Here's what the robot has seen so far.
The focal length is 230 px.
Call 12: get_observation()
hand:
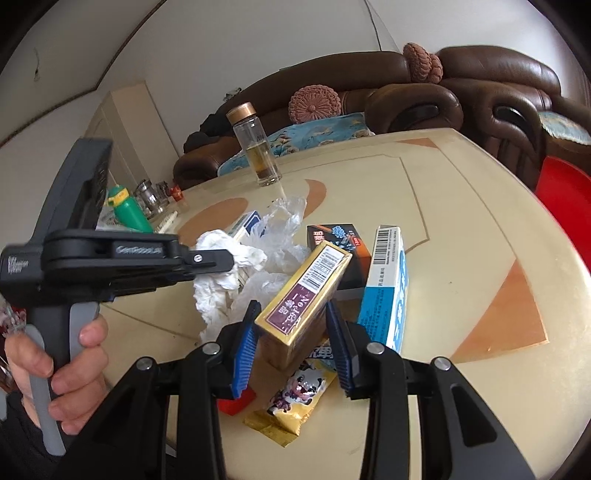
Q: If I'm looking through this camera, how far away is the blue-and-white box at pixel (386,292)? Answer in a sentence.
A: From the look of it, the blue-and-white box at pixel (386,292) is 116 millimeters from the camera.
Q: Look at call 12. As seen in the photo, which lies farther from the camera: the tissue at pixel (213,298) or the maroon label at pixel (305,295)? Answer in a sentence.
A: Given the tissue at pixel (213,298) and the maroon label at pixel (305,295), the farther one from the lens is the tissue.
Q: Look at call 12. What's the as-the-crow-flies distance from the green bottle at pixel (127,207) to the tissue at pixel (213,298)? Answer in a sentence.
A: The direct distance between the green bottle at pixel (127,207) and the tissue at pixel (213,298) works out to 580 millimeters.
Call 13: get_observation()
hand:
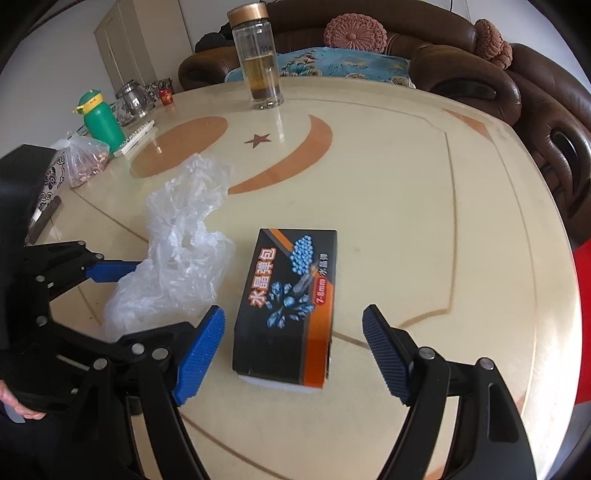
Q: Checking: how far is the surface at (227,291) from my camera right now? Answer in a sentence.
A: The camera's distance to the surface at (227,291) comes out to 158 millimeters.
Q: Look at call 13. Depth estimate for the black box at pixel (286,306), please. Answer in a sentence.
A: In camera coordinates, the black box at pixel (286,306) has a depth of 116 millimeters.
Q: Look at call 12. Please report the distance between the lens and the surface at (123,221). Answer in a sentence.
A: The depth of the surface at (123,221) is 539 millimeters.
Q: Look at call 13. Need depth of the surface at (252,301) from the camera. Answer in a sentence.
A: The z-distance from the camera to the surface at (252,301) is 121 millimeters.
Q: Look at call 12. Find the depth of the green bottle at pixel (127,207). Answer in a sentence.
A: The distance from the camera to the green bottle at pixel (127,207) is 539 millimeters.
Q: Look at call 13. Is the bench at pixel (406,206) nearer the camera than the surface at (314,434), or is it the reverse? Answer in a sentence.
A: In the depth comparison of the bench at pixel (406,206) and the surface at (314,434), the closer one is the surface at (314,434).
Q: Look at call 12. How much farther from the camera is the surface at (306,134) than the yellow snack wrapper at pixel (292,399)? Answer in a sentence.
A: Relative to the camera, the surface at (306,134) is deeper than the yellow snack wrapper at pixel (292,399) by 1003 millimeters.
